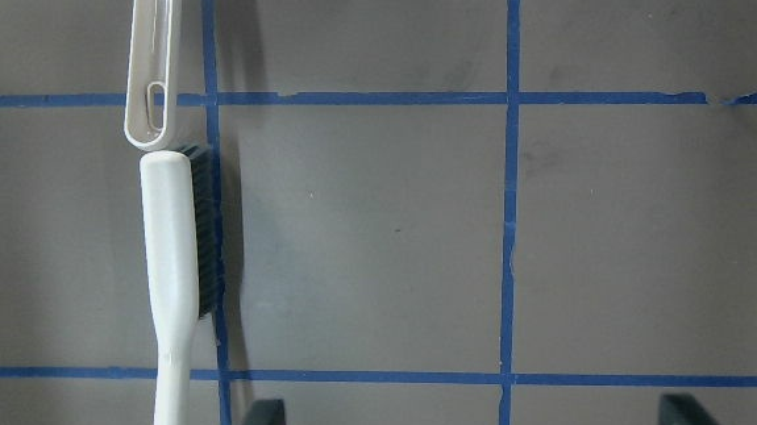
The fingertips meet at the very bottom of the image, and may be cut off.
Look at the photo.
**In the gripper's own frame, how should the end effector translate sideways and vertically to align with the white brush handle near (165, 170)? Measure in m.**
You'd move 0.204 meters to the left and 0.045 meters up.

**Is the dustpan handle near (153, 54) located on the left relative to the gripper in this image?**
yes

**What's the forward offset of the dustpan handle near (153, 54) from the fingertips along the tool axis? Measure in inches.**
Close to 12.2 inches.

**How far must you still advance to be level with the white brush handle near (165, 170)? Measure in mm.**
294 millimeters from the fingertips.

